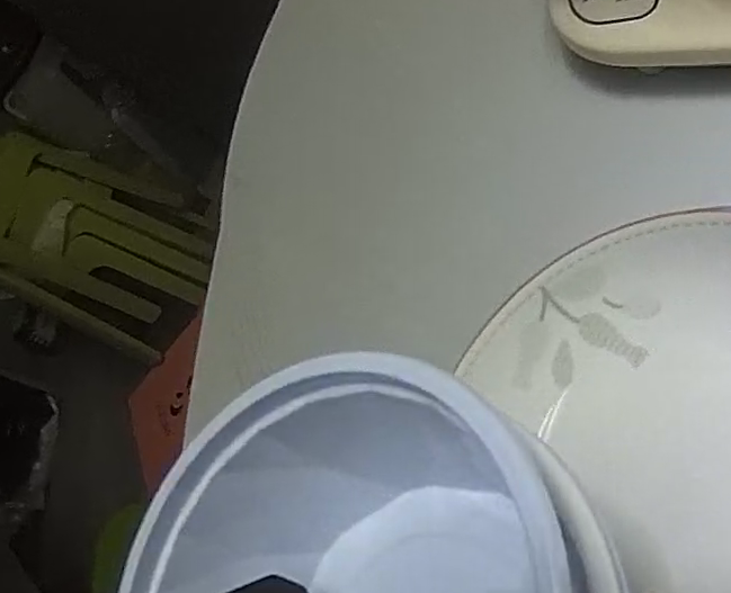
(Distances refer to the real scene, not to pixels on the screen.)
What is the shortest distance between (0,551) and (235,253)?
131.9 centimetres

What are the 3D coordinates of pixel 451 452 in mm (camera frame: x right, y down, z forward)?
(17, 32, 167)

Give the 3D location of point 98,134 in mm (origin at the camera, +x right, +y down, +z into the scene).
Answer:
(-771, -467, 2269)

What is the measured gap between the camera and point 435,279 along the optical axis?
40.4 centimetres

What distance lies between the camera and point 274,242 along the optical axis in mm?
507

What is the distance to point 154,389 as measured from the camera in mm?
1810

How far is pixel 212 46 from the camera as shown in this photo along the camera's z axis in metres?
1.657

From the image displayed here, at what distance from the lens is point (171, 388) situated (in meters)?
1.767

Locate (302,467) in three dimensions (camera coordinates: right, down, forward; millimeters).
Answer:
(-14, 37, 181)

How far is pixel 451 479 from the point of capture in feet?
0.563

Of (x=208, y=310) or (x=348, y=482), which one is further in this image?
(x=208, y=310)

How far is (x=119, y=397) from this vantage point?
1.969 m

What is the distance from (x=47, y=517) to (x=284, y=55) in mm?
1773

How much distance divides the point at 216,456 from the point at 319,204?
32.5cm

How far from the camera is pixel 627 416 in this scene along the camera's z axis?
272 millimetres

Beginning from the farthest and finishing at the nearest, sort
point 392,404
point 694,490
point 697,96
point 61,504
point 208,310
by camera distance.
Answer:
point 61,504
point 208,310
point 697,96
point 694,490
point 392,404

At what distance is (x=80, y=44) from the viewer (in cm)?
171.7

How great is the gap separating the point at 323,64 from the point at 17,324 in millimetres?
1954

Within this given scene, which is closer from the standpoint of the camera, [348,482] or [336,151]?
[348,482]

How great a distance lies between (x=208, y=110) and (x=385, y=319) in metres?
1.590

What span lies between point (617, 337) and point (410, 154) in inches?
8.22

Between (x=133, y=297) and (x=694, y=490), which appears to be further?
(x=133, y=297)

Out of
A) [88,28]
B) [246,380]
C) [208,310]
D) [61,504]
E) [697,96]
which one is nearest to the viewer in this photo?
[697,96]
